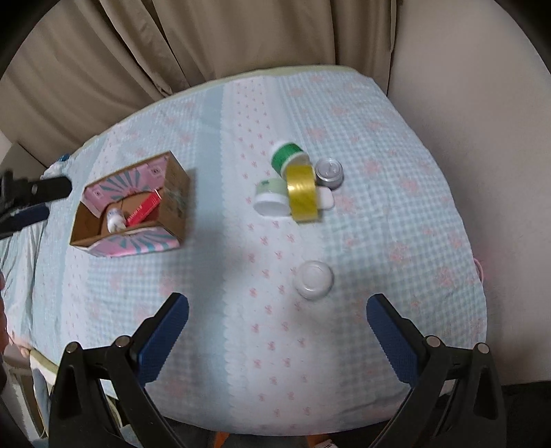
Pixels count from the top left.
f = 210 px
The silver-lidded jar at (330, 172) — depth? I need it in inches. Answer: Around 14.4 inches.
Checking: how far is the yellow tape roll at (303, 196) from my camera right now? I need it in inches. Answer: Around 12.2 inches.
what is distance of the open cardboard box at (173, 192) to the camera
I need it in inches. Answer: Around 14.5 inches.
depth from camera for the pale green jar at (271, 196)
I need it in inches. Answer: Around 13.3 inches.
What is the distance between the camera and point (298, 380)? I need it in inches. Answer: Around 10.4 inches.
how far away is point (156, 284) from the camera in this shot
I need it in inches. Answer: Around 14.3 inches.
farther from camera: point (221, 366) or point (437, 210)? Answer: Point (437, 210).
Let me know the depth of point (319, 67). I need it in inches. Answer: Around 23.6 inches.
